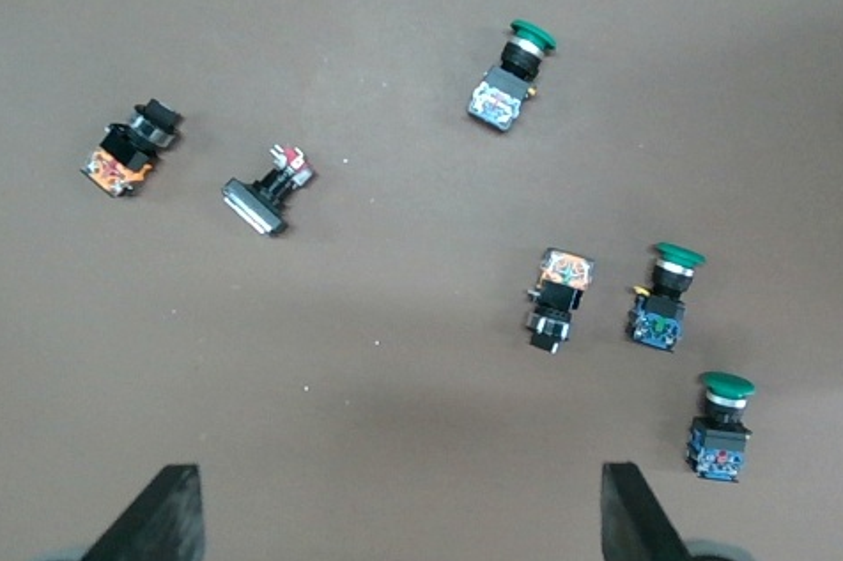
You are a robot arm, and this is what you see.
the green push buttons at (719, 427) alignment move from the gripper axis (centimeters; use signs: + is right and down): 22.3, 12.5
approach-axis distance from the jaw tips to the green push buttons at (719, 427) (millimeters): 345
